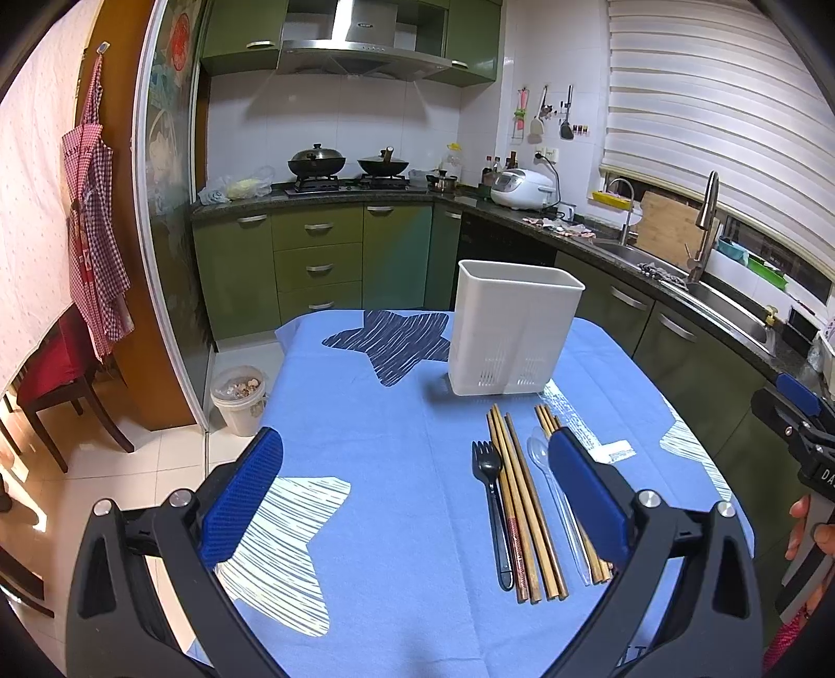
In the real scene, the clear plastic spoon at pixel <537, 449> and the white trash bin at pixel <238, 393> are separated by 47in, point to point.
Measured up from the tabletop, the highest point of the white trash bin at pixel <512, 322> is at 6in.
